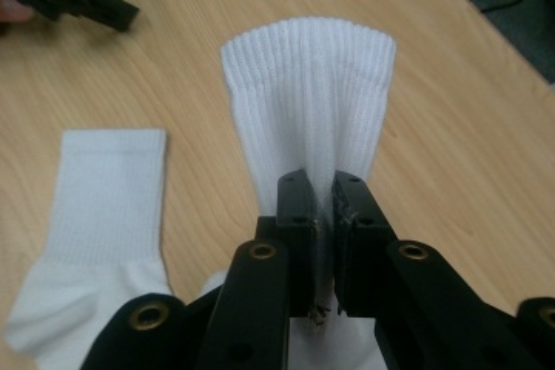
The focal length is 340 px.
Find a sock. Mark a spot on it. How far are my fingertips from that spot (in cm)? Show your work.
Where the fingertips would meet: at (311, 204), depth ≈ 11.2 cm
Sock: at (97, 267), depth ≈ 21.1 cm
Forward = object depth − fingertip depth = 21.1 − 11.2 = 9.9 cm
Right of the fingertips ≈ -12.7 cm
Down from the fingertips ≈ 4.6 cm
Distance = √(forward² + right² + down²) = √(9.9² + (-12.7)² + 4.6²) = 16.7 cm
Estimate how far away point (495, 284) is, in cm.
25.1
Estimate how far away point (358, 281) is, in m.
0.08
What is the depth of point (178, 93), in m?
0.27
